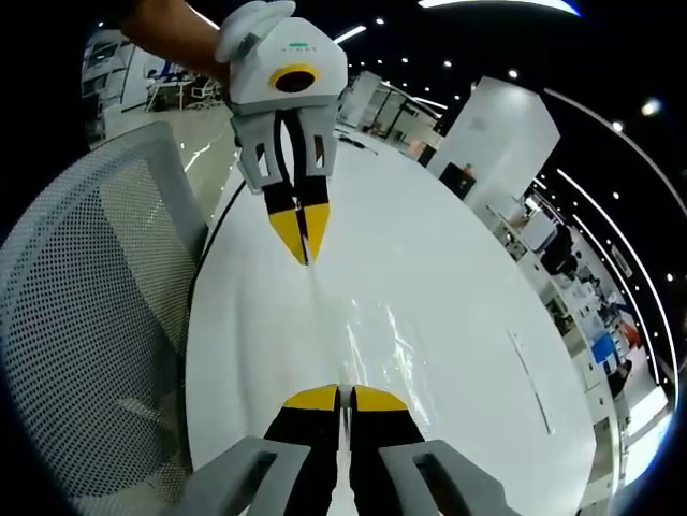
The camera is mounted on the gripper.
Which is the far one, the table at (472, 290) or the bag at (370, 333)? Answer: The table is more distant.
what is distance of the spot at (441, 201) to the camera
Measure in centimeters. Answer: Close to 92.7 cm.
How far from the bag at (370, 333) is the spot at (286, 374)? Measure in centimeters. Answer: Just about 11.5 cm.
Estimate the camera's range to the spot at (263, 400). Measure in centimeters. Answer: Estimated at 16.6 cm.
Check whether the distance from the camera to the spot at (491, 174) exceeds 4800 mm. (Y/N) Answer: N.
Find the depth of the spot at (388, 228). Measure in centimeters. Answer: Depth: 47.7 cm.
